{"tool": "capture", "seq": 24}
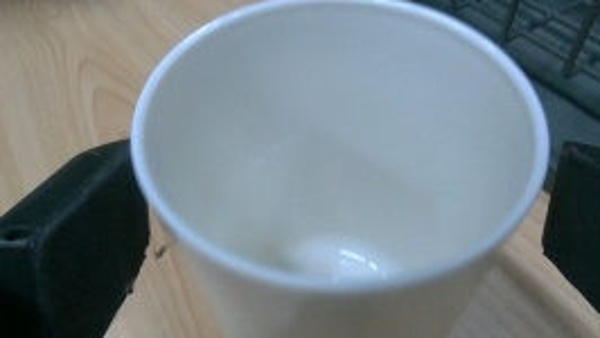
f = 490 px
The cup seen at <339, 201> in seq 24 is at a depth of 6in.
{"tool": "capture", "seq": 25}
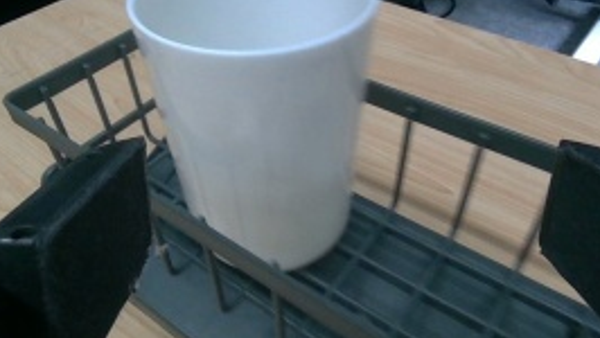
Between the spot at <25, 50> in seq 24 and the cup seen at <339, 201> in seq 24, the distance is 9in.
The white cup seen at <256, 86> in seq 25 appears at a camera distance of 5in.
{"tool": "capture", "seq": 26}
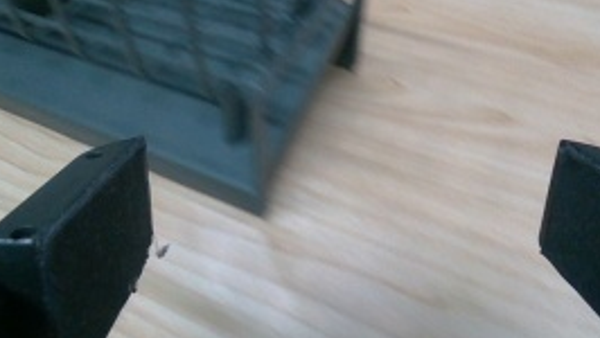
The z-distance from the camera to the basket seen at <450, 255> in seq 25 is 8in.
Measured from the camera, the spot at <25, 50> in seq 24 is 11in away.
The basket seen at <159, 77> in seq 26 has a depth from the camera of 8in.
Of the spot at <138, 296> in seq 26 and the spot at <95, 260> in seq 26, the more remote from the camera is the spot at <138, 296> in seq 26.
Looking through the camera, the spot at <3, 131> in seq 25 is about 13in away.
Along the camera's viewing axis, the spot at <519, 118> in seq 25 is 13in out.
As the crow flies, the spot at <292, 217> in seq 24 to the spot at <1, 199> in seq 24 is 5in.
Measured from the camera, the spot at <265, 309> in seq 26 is 6in away.
